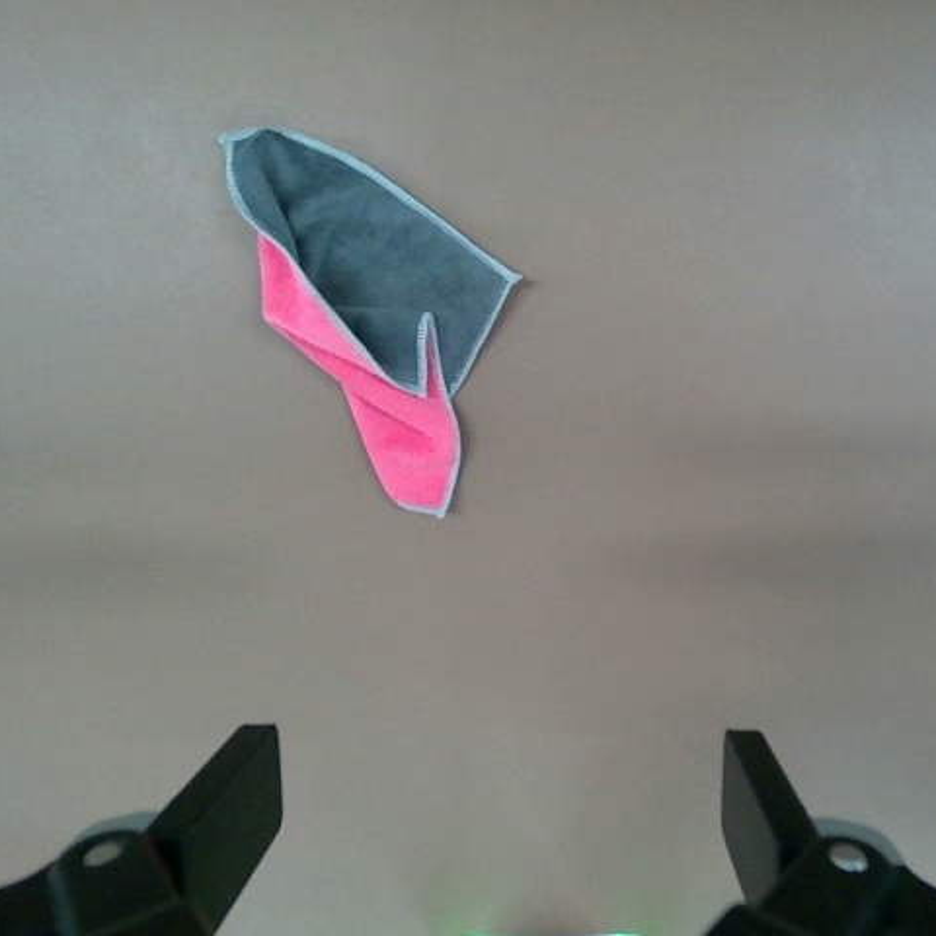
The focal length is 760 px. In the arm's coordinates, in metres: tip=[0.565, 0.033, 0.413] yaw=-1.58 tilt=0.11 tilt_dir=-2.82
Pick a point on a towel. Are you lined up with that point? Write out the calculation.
Towel: at (373, 287)
Going straight down, the gripper lands at: (518, 428)
Offset right in the image ≈ -0.101 m
Offset up in the image ≈ 0.104 m
Image right, in the arm's axes = (cos(yaw), sin(yaw)) = (cos(-1.58), sin(-1.58)) = (-0.009, -1.000)
Image up, in the arm's axes = (-sin(yaw), cos(yaw)) = (1.000, -0.009)
Move = offset right * image right + offset up * image up = -0.101 * (-0.009, -1.000) + 0.104 * (1.000, -0.009) = (0.105, 0.100) m
New position = tip + move = (0.565, 0.033) + (0.105, 0.100) = (0.670, 0.133) m
Distance to move = sqrt(0.105^2 + 0.100^2) = 0.145 m
Lined up (within 0.02 m)? 0.145 >= 0.02, so no
